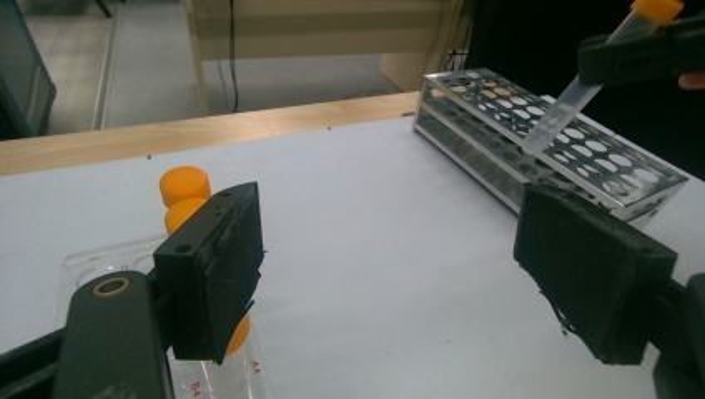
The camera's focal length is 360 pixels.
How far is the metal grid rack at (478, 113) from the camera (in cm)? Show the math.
Physical size ≈ 25.2 cm
Edges: (420, 99), (652, 215)
Apparent size = √((652 − 420)² + (215 − 99)²) = 259 px
Distance from the camera = focal length × physical size / apparent size = 360 × 25.2 / 259 = 35.0 cm
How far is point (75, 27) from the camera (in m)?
2.470
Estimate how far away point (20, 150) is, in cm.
38.1
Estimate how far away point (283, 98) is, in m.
1.961
